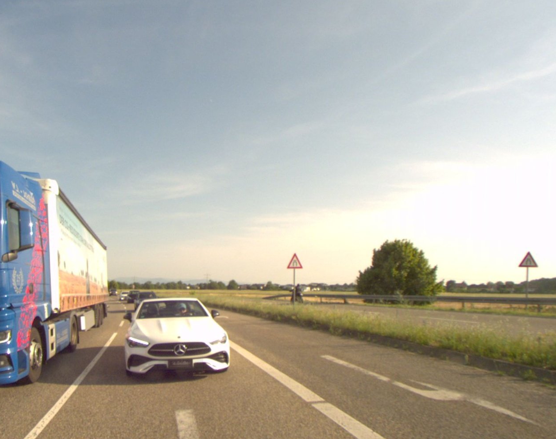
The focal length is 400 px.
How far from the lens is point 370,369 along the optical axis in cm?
826

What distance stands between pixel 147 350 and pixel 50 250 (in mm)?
3436

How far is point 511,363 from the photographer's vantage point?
7.91 metres

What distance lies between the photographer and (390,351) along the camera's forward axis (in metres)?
10.3

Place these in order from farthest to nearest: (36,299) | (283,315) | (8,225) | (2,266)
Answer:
1. (283,315)
2. (36,299)
3. (8,225)
4. (2,266)

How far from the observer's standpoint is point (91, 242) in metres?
14.0

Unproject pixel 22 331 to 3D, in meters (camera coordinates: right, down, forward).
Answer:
(-3.90, 1.65, 5.30)

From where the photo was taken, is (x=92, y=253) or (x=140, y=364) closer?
(x=140, y=364)

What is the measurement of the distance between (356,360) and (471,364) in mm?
2047

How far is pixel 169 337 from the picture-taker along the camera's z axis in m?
6.47

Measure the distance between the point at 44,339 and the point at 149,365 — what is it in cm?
234

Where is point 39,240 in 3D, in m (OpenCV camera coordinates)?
(-4.53, 0.30, 6.93)

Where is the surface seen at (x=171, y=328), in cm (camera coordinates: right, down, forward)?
(-196, 200, 710)

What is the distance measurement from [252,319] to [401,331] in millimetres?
10159

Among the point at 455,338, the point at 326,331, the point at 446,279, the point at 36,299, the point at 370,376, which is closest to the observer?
the point at 36,299

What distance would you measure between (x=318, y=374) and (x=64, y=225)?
6.62m

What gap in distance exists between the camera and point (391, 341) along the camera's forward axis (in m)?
10.8

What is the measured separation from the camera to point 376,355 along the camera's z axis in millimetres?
9755

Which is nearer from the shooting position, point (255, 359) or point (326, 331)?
point (255, 359)

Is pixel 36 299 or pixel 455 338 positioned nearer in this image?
pixel 36 299

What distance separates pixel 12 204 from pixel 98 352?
18.3ft

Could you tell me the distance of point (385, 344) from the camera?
10787 millimetres

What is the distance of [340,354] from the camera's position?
9857 mm
